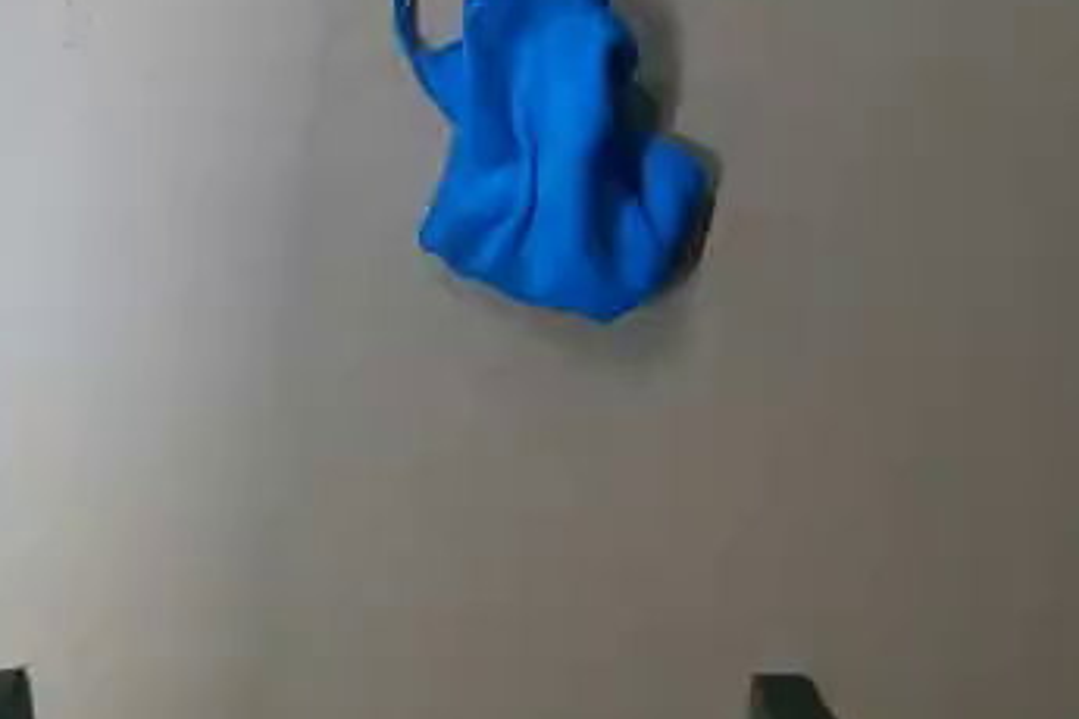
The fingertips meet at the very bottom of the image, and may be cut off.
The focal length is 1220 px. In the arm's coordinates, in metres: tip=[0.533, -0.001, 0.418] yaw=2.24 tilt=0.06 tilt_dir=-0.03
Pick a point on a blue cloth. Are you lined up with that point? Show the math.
Blue cloth: pixel (564, 207)
Where the gripper would land: (481, 246)
Offset right in the image ≈ 0.036 m
Offset up in the image ≈ 0.019 m
Image right, in the arm's axes = (cos(yaw), sin(yaw)) = (cos(2.24), sin(2.24)) = (-0.620, 0.784)
Image up, in the arm's axes = (-sin(yaw), cos(yaw)) = (-0.784, -0.620)
Move = offset right × image right + offset up × image up = 0.036 × (-0.620, 0.784) + 0.019 × (-0.784, -0.620) = (-0.037, 0.016) m
Target = tip + move = (0.533, -0.001) + (-0.037, 0.016) = (0.496, 0.015) m
Distance to move = √((-0.037)² + 0.016²) = 0.040 m
Lined up (within 0.02 m)? 0.040 ≥ 0.02, so no
